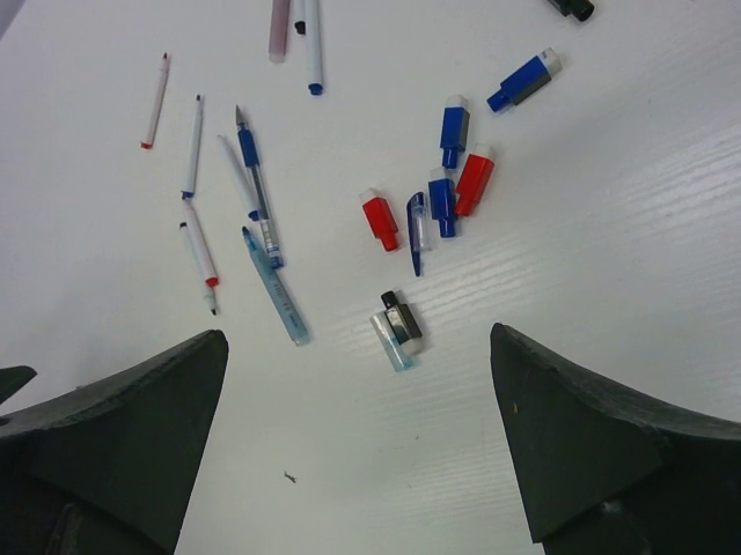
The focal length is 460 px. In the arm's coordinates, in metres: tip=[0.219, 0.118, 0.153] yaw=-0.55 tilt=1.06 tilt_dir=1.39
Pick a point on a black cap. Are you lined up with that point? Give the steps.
Black cap: at (402, 320)
Going straight down, the gripper lands at: (492, 327)
Gap right in the image ≈ -0.052 m
Gap up in the image ≈ 0.004 m
Image right, in the arm's axes = (cos(yaw), sin(yaw)) = (cos(-0.55), sin(-0.55)) = (0.853, -0.523)
Image up, in the arm's axes = (-sin(yaw), cos(yaw)) = (0.523, 0.853)
Move = gap right × image right + gap up × image up = -0.052 × (0.853, -0.523) + 0.004 × (0.523, 0.853) = (-0.042, 0.031) m
Goal = tip + move = (0.219, 0.118) + (-0.042, 0.031) = (0.177, 0.149) m
Distance to move = √((-0.042)² + 0.031²) = 0.052 m
Lined up (within 0.02 m)? 0.052 ≥ 0.02, so no
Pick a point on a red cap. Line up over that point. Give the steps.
Red cap: at (381, 221)
Going straight down, the gripper lands at: (492, 327)
Gap right in the image ≈ -0.063 m
Gap up in the image ≈ 0.066 m
Image right, in the arm's axes = (cos(yaw), sin(yaw)) = (cos(-0.55), sin(-0.55)) = (0.853, -0.523)
Image up, in the arm's axes = (-sin(yaw), cos(yaw)) = (0.523, 0.853)
Move = gap right × image right + gap up × image up = -0.063 × (0.853, -0.523) + 0.066 × (0.523, 0.853) = (-0.019, 0.089) m
Goal = tip + move = (0.219, 0.118) + (-0.019, 0.089) = (0.200, 0.207) m
Distance to move = √((-0.019)² + 0.089²) = 0.091 m
Lined up to begin with (within 0.02 m)? 0.091 ≥ 0.02, so no
